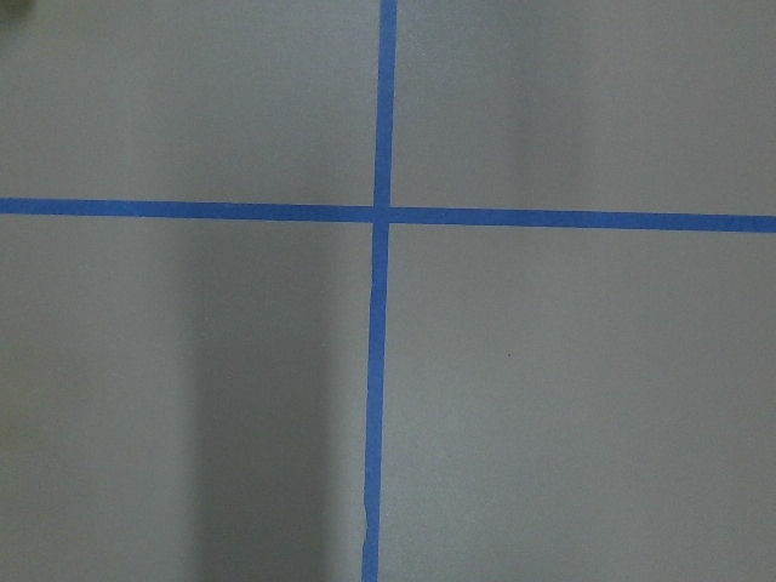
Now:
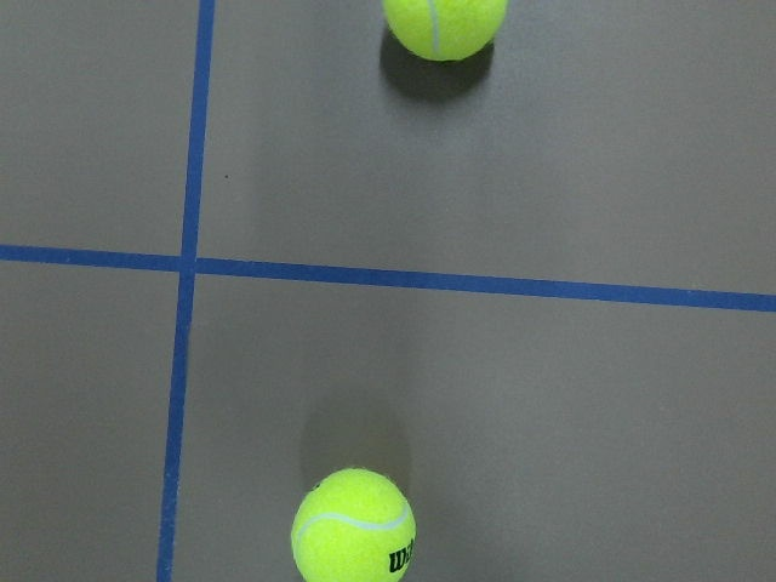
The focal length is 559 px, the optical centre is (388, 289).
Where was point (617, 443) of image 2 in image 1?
[173, 355]
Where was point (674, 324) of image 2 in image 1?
[220, 238]
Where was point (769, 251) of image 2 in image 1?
[305, 163]
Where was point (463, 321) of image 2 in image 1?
[23, 244]
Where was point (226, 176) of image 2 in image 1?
out of view
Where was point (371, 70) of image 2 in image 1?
out of view
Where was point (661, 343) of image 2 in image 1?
[209, 257]
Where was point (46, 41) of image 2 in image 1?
out of view
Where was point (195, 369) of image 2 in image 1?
out of view
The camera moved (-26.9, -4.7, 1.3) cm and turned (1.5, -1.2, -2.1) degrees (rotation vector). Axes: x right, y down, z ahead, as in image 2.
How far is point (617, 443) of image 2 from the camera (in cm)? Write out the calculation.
Same point in image 1: (173, 355)
Lens distortion: small
Corrected for the turn = (173, 355) rotated by (-1.5, 1.2, 2.1) degrees = (183, 362)
Disparity in x = 183 - 617 = -434 px
Pixels from centre = 183 - 388 = -205 px
Depth = (focal length · move right - pixels from centre · move ahead) / disparity = (559 · (-26.9) - (-205) · 1.3) / (-434) = (-15037.1 - (-266.5)) / (-434) = -14770.6 / (-434) = 34.0 cm
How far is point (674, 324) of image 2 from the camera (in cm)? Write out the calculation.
Same point in image 1: (220, 238)
Lens distortion: small
Corrected for the turn = (220, 238) rotated by (-1.5, 1.2, 2.1) degrees = (235, 247)
Disparity in x = 235 - 674 = -439 px
Pixels from centre = 235 - 388 = -153 px
Depth = (focal length · move right - pixels from centre · move ahead) / disparity = (559 · (-26.9) - (-153) · 1.3) / (-439) = (-15037.1 - (-198.9)) / (-439) = -14838.2 / (-439) = 33.8 cm
